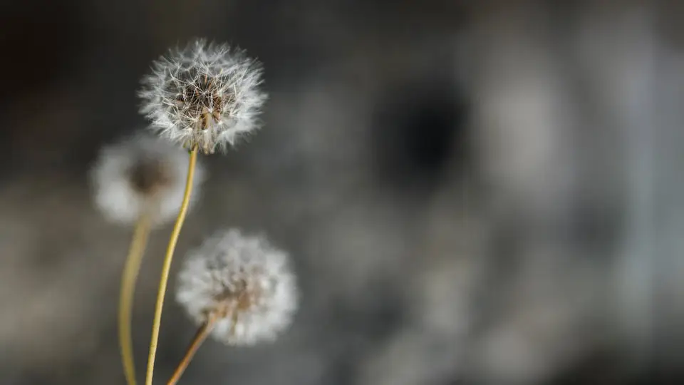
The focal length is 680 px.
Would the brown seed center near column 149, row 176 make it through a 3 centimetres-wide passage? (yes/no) yes
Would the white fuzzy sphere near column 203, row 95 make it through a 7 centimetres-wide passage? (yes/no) yes
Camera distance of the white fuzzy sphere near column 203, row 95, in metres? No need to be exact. approx. 0.21 metres
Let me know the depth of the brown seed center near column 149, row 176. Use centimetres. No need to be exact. approx. 25 centimetres
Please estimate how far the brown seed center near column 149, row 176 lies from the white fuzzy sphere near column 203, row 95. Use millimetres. approx. 54 millimetres
